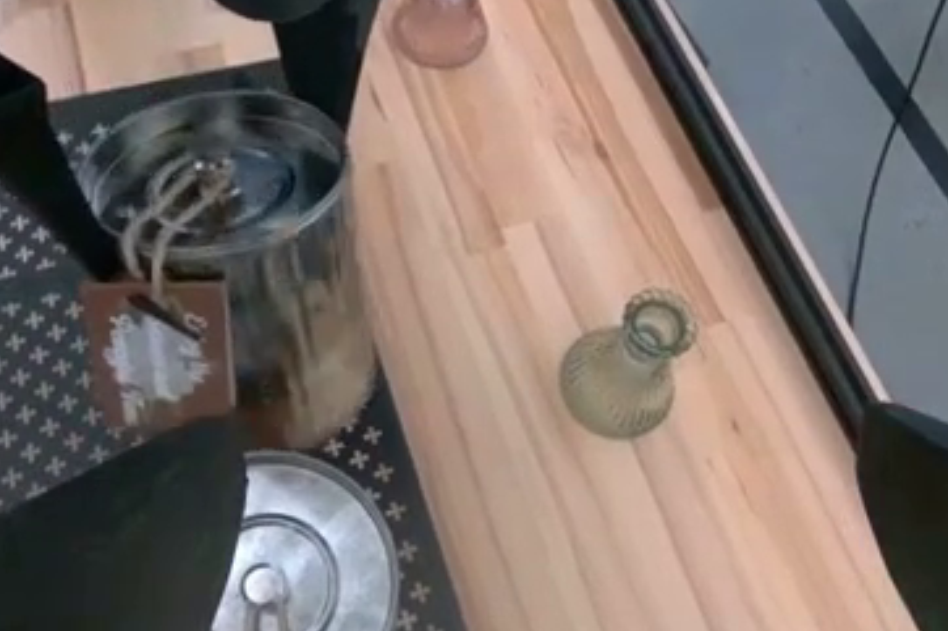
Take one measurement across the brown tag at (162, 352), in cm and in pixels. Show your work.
Real size ≈ 3.8 cm
Edges: (90, 360), (228, 346)
Apparent size = √((228 - 90)² + (360 - 346)²) = 139 px
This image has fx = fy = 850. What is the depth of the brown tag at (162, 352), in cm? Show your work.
Depth = focal length × real size / apparent size = 850 × 3.8 / 139 = 23.2 cm
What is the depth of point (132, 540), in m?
0.077
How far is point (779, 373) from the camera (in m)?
0.532
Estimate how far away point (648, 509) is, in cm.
48.5
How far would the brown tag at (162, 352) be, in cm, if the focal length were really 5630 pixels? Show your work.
Depth = focal length × real size / apparent size = 5630 × 3.8 / 139 = 153.9 cm
